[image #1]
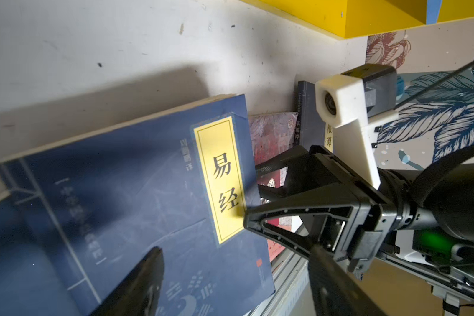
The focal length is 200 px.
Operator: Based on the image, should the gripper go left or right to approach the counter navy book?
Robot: left
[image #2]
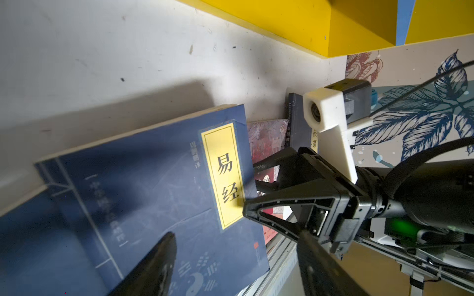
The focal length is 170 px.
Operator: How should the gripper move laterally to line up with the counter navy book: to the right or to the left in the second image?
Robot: left
